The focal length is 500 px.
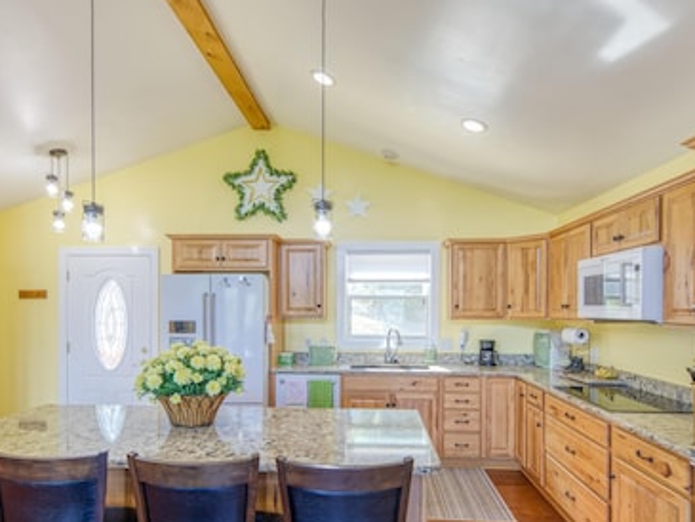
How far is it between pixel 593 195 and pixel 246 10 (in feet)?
9.78

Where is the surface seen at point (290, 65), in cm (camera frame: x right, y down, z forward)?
(-41, -135, 363)

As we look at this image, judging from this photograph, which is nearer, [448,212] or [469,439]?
[469,439]

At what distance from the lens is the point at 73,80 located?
11.2 ft

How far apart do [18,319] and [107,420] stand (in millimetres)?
3427

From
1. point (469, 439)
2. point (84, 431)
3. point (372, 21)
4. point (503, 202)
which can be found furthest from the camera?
point (503, 202)

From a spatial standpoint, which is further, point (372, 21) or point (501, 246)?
point (501, 246)

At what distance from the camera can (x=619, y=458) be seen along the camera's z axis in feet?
8.27

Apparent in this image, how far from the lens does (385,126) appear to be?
4155mm

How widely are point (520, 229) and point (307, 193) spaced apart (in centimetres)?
214

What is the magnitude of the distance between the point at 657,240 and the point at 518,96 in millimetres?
1100

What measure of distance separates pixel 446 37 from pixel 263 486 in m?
2.27

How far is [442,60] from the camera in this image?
2.81m

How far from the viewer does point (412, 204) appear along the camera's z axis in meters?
5.13

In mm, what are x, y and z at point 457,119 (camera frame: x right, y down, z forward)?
(733, -937, 3506)

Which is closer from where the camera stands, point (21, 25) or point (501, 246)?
point (21, 25)

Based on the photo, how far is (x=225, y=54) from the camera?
359 centimetres

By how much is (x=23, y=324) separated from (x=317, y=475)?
4810mm

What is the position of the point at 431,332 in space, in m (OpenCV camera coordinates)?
(0.83, 0.74, 5.07)

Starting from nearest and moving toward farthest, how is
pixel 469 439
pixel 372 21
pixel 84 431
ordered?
pixel 84 431 → pixel 372 21 → pixel 469 439

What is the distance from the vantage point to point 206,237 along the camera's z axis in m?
4.65

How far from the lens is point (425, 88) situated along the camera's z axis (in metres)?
3.22

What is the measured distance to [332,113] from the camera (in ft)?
14.2
